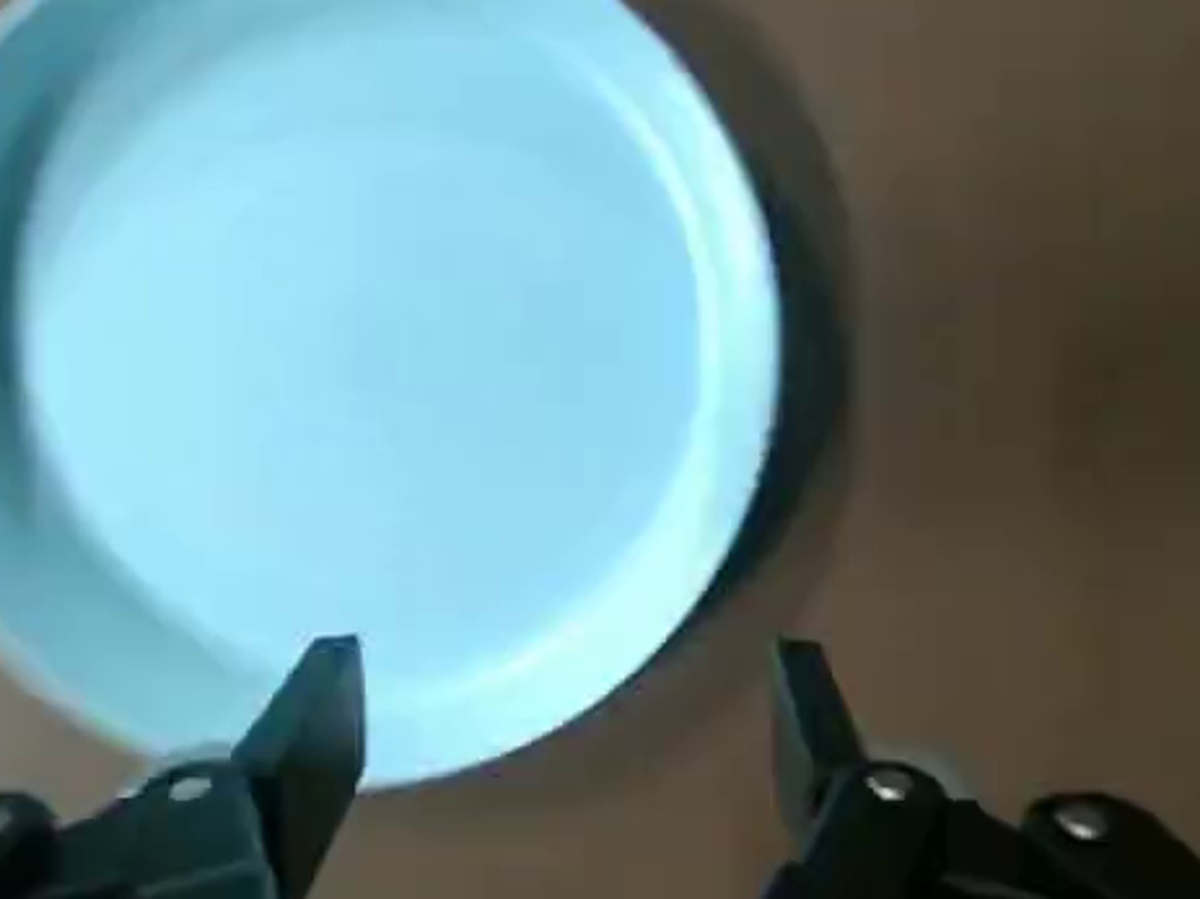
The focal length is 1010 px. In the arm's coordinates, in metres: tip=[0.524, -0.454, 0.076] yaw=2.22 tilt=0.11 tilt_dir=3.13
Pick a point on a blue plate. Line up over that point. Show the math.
Blue plate: pixel (322, 270)
Where the gripper would land: (570, 561)
Gap right in the image ≈ -0.053 m
Gap up in the image ≈ 0.066 m
Image right, in the arm's axes = (cos(yaw), sin(yaw)) = (cos(2.22), sin(2.22)) = (-0.605, 0.797)
Image up, in the arm's axes = (-sin(yaw), cos(yaw)) = (-0.797, -0.605)
Move = gap right × image right + gap up × image up = -0.053 × (-0.605, 0.797) + 0.066 × (-0.797, -0.605) = (-0.021, -0.082) m
Target = tip + move = (0.524, -0.454) + (-0.021, -0.082) = (0.503, -0.536) m
Distance to move = √((-0.021)² + (-0.082)²) = 0.085 m
Lined up already (within 0.02 m)? 0.085 ≥ 0.02, so no
